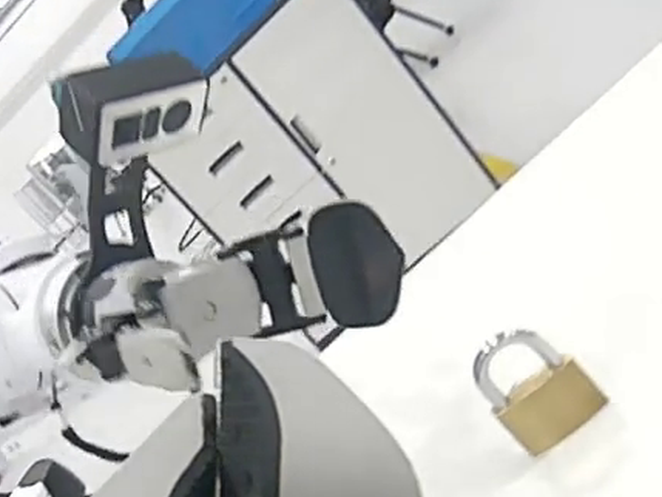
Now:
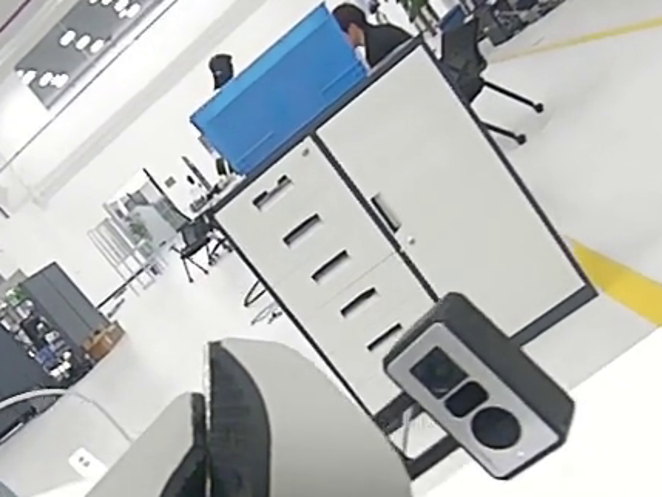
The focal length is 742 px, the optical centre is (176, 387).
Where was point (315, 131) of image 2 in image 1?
[231, 58]
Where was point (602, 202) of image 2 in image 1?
[510, 113]
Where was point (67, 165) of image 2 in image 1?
out of view
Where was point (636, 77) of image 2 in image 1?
out of view
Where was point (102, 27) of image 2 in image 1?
out of view
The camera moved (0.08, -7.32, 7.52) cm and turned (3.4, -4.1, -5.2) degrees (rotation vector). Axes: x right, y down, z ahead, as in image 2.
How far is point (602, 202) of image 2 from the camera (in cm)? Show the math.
Same point in image 1: (510, 113)
Lens distortion: small
Without the rotation = (510, 113) rotated by (-3.4, 4.1, 5.2) degrees = (591, 187)
Parallax in y = 187 - 202 = -15 px
Pixels from centre = 187 - 387 = -200 px
Depth = (focal length * move down - pixels from centre * move ahead) / parallax = (742 * (-7.32) - (-200) * 7.52) / (-15) = (-5431.44 - (-1504)) / (-15) = -3927.44 / (-15) = 261.8 cm
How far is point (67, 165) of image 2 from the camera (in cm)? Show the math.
Same point in image 1: out of view, so can't triangulate
Estimated depth ~ 572.0 cm
